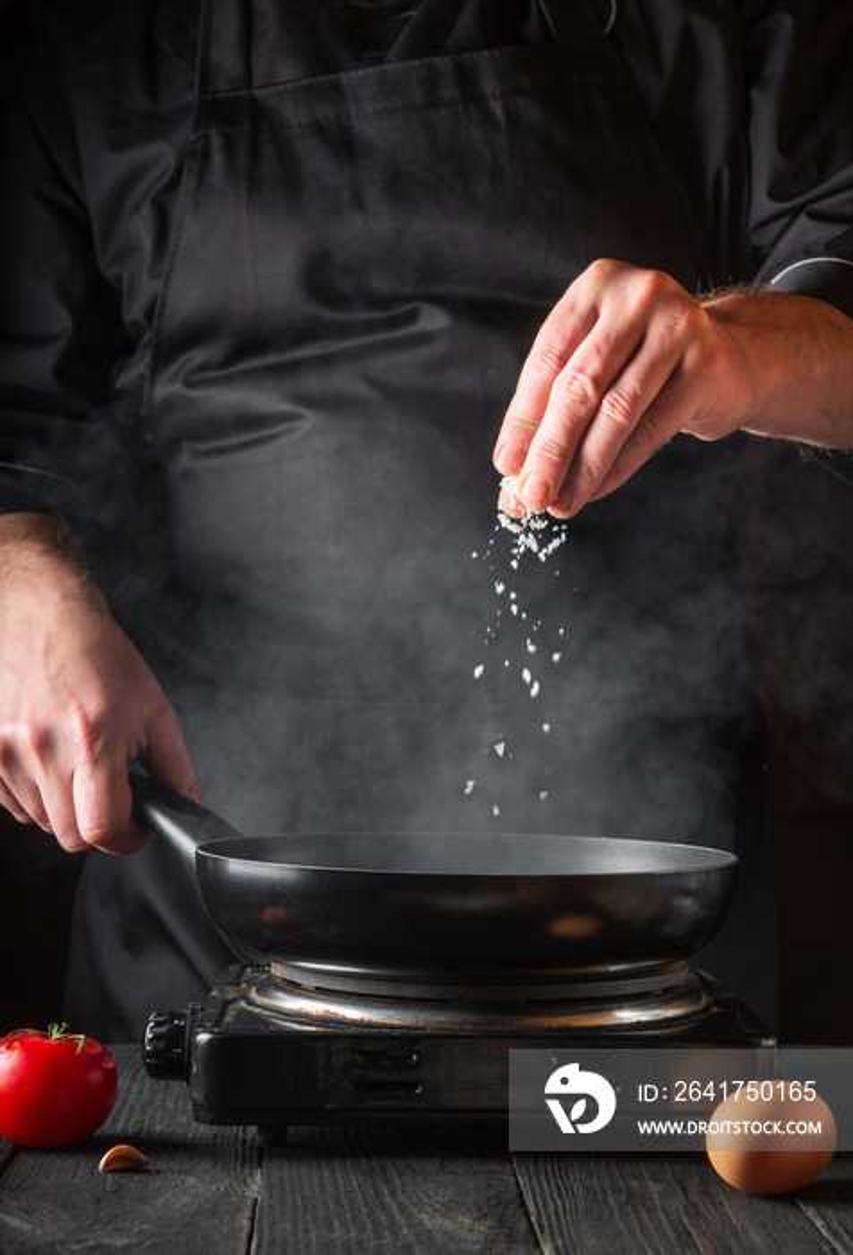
The range from the camera to the stove burner near column 413, row 1038 is 0.858 metres.
The distance from the camera to the pan rim is 0.873 metres.
The real-world distance between the point at column 199, row 565 and the stove burner near column 413, row 1038 is approximately 0.506 metres.
Measured point to point, the frying pan near column 448, row 895 and the egg near column 771, row 1137 are 0.168 metres apart.
The egg lies at roughly 0.809 metres from the camera.
The actual distance between the point at column 554, row 696 and the pan rim near column 423, row 872 is close to 0.394 metres.
The 3D distance between the point at column 319, row 691 and the point at column 348, row 802 comes to 0.074 metres.
Of the two, the frying pan and the point at column 319, row 691, the farther is the point at column 319, row 691.
